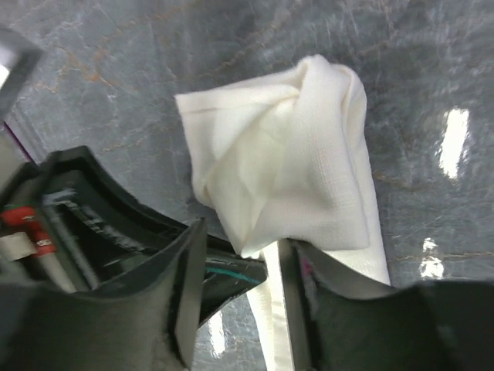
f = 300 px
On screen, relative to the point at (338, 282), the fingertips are higher.
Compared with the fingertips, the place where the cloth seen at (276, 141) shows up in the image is higher.
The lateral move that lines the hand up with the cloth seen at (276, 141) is 0.016 m to the right.
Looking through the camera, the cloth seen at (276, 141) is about 0.136 m away.
